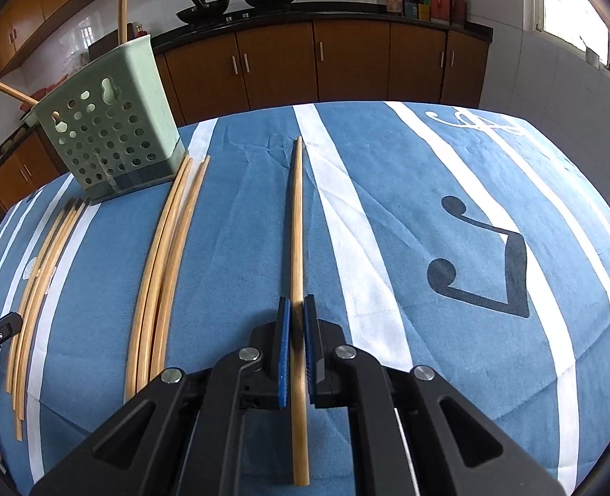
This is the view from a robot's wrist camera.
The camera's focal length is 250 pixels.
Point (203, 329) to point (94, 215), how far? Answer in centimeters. Roughly 20.3 cm.
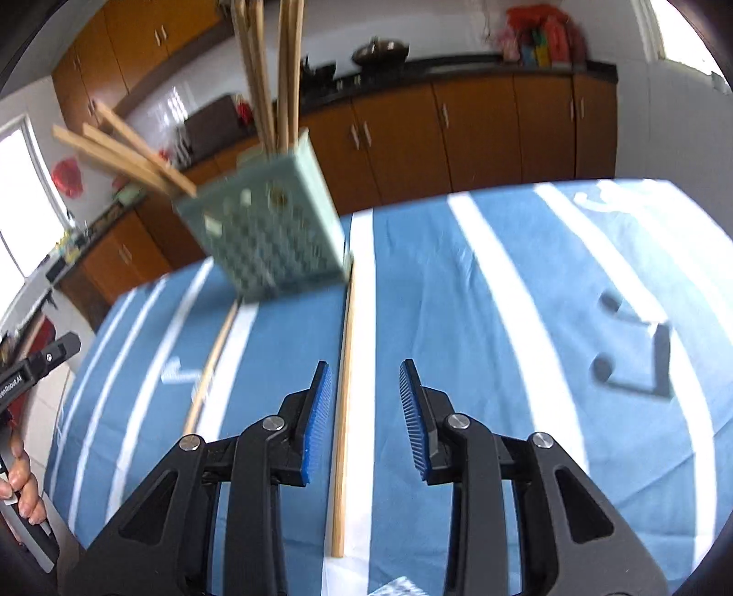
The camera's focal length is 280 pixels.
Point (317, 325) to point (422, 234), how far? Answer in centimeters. Roughly 15.6 cm.
